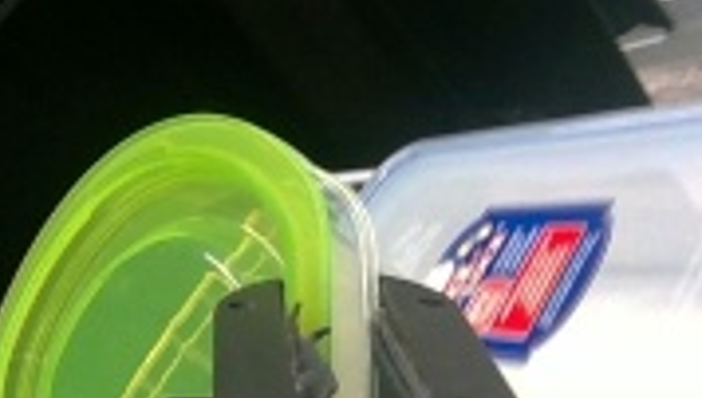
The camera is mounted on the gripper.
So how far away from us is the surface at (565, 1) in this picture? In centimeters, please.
137.0 cm
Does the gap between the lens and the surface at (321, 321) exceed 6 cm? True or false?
true
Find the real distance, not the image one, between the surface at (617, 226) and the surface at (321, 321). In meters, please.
0.130 m
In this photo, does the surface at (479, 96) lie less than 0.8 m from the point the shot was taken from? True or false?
false
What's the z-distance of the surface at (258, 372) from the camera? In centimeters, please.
9.0 cm
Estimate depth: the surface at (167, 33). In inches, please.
52.5 in
